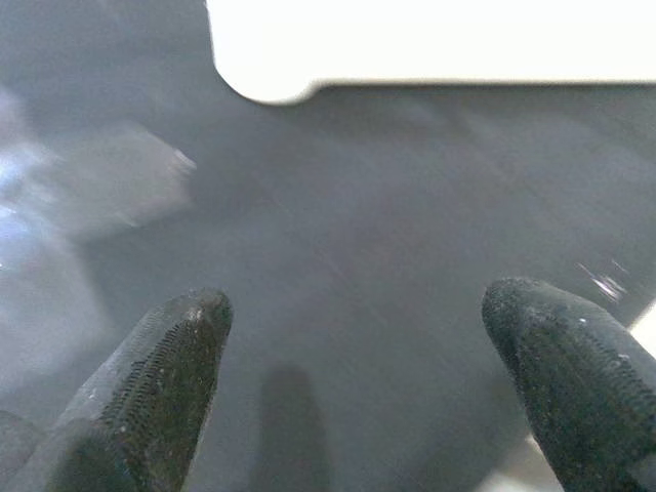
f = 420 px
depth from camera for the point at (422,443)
about 15.8 centimetres
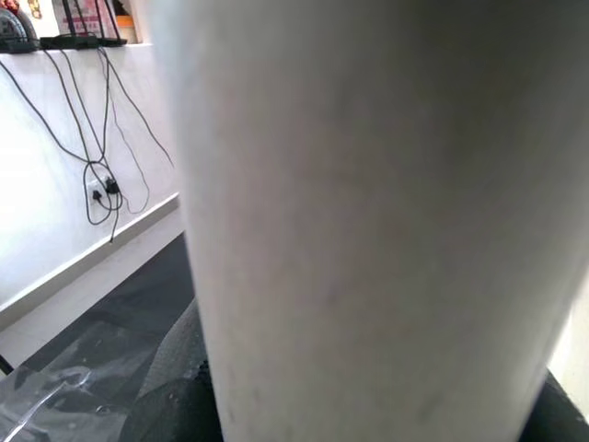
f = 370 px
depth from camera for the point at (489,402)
about 5.9 centimetres
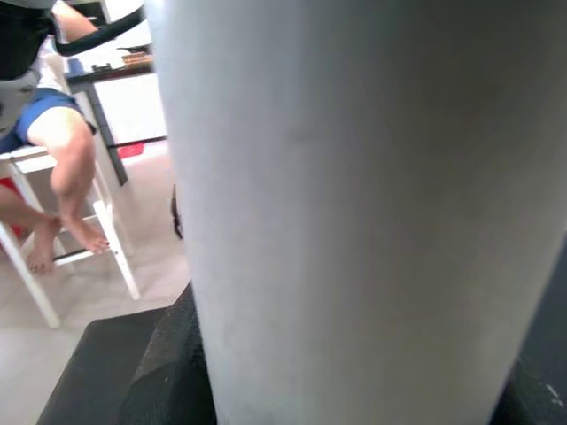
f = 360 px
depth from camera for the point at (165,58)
about 5.0 centimetres
